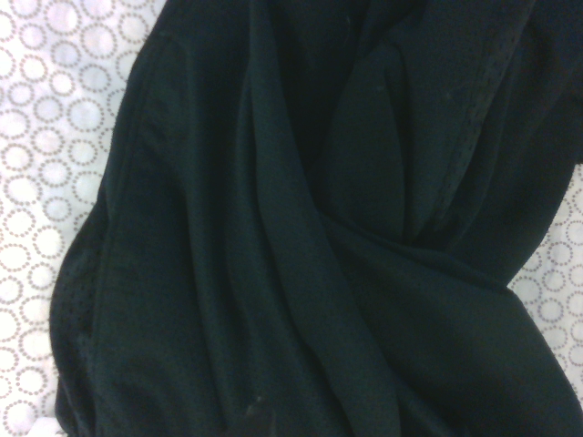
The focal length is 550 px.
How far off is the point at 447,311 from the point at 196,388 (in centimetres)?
10.7

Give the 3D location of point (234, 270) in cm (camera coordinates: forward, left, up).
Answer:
(23.3, 2.4, -2.5)

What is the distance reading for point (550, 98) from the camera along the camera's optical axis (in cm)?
26.1

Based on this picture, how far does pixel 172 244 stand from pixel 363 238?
0.08 meters

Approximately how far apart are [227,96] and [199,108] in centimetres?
1.4

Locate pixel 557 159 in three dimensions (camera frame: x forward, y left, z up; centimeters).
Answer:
(27.0, -12.9, 2.6)

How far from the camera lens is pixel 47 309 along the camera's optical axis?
27.0 centimetres

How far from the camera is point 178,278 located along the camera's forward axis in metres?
0.23

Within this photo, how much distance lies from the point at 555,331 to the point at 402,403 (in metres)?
0.12

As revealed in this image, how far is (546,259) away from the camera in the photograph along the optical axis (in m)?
0.29

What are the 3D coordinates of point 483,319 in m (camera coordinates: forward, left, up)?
(0.218, -0.075, -0.042)

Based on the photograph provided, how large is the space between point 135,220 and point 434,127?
0.13 meters

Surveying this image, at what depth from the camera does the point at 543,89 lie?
25.9cm

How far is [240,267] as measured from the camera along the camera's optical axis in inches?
9.07

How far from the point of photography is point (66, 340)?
0.824 feet

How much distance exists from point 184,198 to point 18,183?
3.44 inches

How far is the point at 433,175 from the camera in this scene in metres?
0.22

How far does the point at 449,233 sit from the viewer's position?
0.812ft
